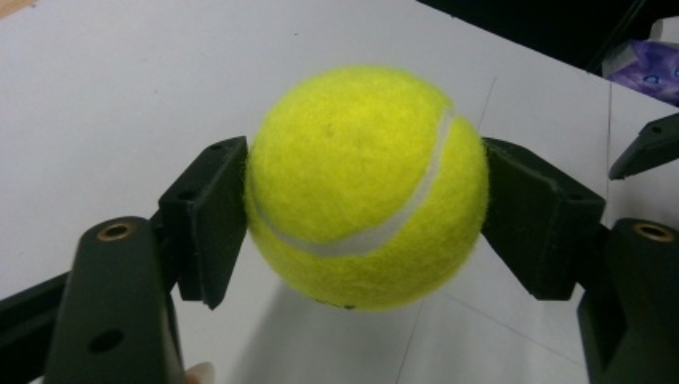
> Estimate, in the real 3D scene, the distance from point x=511, y=298 to the tennis ball at x=365, y=188. Use centimetres. Leave out the unit.
14.3
> Looking at this photo, what's the depth of the tennis ball at x=365, y=188 in centimetres? Leave out the unit.
7.6
> Need to know the nearer one: point x=662, y=135 or point x=333, y=194.
point x=333, y=194
> Is point x=481, y=360 more in the foreground than point x=474, y=202? (yes/no)
no
> What depth does the camera see point x=274, y=178 at in centimetres? Leave out the unit.
8.3
> Point x=511, y=298 or point x=385, y=290: which one is farther away from the camera?
point x=511, y=298
> Calculate the distance from point x=274, y=178 to point x=333, y=194. Use centimetres. Leave out the unit.
1.6
